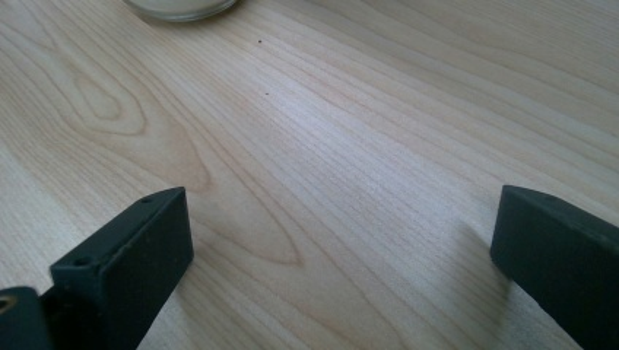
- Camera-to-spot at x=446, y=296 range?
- Approx. 89 mm.
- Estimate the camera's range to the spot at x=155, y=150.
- Approx. 112 mm.
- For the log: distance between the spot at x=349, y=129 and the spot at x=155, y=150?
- Approx. 69 mm.
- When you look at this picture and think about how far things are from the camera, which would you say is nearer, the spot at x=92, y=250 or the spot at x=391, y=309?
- The spot at x=92, y=250.
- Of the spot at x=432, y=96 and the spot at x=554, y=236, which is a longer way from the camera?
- The spot at x=432, y=96.
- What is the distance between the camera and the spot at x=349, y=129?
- Approx. 114 mm.
